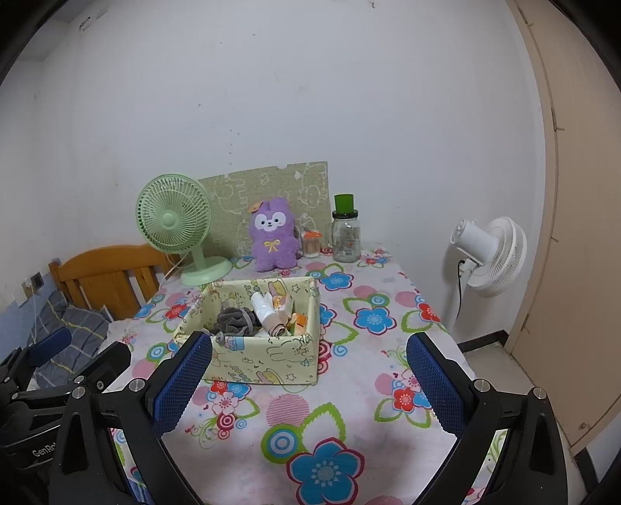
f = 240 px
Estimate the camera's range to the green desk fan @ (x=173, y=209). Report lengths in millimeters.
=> Its depth is about 506 millimeters.
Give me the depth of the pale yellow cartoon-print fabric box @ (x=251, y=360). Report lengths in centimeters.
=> Roughly 28.5 centimeters from the viewpoint.
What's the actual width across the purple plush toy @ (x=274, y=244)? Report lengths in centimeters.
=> Around 12.2 centimeters across.
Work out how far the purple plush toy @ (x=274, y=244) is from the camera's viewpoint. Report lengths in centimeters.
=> Depth: 64.8 centimeters.
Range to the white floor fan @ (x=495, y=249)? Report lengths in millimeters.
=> 594 millimeters from the camera.
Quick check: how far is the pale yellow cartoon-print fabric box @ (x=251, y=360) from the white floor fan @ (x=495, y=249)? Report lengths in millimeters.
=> That's roughly 759 millimeters.
